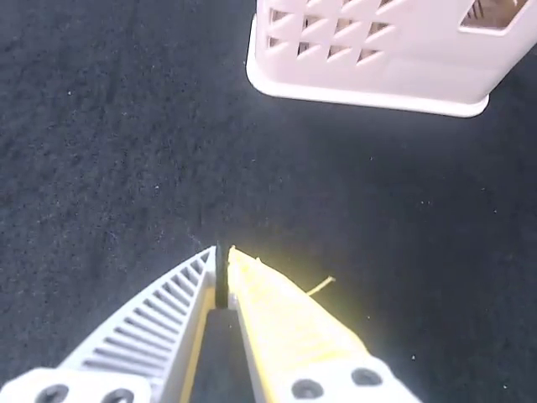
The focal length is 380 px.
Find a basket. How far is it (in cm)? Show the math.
Location: (377, 59)
Opposite edges: (247, 58), (520, 58)
Span in pixels = 520 − 247 = 273 px
Physical span ≈ 14.7 cm
Depth = focal length × physical span ÷ span in pixels = 380 × 14.7 ÷ 273 = 20.5 cm
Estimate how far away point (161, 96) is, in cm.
22.1
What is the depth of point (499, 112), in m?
0.232
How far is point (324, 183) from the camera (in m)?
0.202
